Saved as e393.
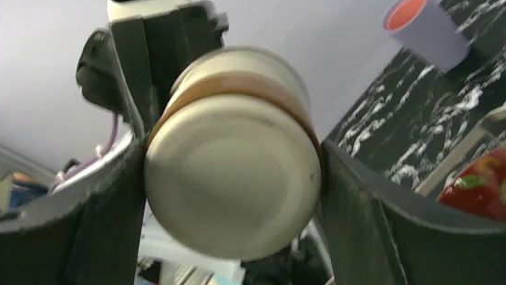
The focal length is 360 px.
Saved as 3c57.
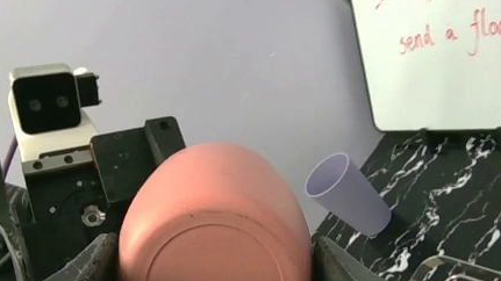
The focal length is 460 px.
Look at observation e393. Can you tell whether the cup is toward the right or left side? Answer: right
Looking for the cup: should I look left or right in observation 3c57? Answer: right
